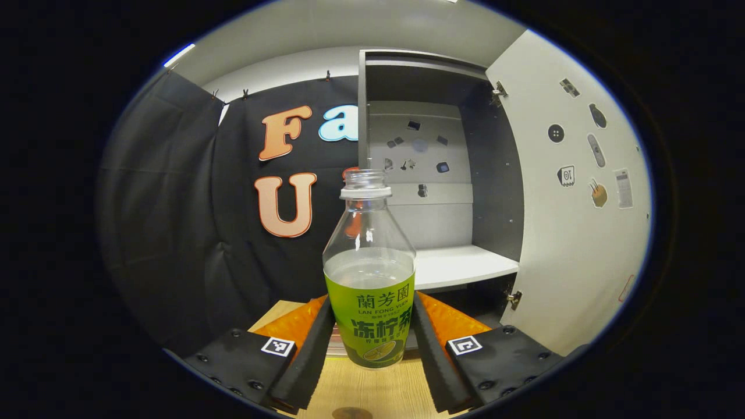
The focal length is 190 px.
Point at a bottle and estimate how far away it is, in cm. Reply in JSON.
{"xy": [368, 252], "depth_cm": 10.3}
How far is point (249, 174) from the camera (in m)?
0.761
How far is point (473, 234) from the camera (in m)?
0.568
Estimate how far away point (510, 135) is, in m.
0.323
